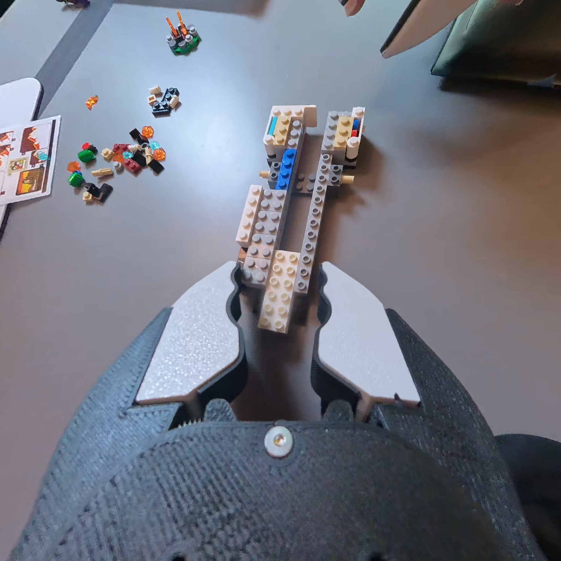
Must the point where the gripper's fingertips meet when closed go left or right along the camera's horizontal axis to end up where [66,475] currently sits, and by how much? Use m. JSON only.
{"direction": "left", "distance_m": 0.043}

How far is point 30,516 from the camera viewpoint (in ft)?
0.445

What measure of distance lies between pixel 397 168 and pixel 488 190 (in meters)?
0.055

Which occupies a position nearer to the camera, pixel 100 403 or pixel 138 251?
pixel 100 403

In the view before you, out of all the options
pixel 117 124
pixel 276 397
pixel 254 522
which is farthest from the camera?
pixel 117 124

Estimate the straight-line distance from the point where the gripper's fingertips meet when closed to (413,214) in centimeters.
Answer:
9.1

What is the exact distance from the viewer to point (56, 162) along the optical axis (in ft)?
0.728

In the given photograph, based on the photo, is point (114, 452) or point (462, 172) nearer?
point (114, 452)

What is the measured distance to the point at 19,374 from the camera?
0.542 feet

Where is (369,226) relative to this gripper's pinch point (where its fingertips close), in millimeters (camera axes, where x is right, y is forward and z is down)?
(58, 8, -26)

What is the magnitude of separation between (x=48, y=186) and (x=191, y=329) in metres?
0.244

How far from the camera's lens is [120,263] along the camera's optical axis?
7.00 inches

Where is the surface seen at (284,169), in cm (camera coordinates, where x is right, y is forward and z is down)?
(0.2, 15.5, -7.3)

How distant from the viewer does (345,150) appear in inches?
6.01

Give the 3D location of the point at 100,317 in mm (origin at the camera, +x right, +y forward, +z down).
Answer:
(-129, 168, 26)

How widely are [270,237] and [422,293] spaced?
9.4 cm

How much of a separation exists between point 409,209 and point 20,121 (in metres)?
0.383

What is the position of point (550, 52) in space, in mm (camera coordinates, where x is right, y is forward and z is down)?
(169, 147, -143)

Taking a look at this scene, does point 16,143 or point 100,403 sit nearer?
point 100,403

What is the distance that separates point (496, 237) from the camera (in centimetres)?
13.7

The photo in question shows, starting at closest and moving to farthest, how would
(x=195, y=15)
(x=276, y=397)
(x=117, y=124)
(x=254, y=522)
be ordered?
(x=254, y=522) < (x=276, y=397) < (x=117, y=124) < (x=195, y=15)

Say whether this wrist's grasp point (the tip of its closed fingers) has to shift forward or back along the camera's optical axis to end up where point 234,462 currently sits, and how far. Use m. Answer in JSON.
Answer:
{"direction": "back", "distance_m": 0.098}

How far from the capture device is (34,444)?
0.490ft

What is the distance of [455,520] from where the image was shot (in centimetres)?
4.0

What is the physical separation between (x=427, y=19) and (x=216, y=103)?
16.6 cm

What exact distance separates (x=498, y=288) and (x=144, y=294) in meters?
0.220

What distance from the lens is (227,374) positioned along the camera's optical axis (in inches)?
2.70
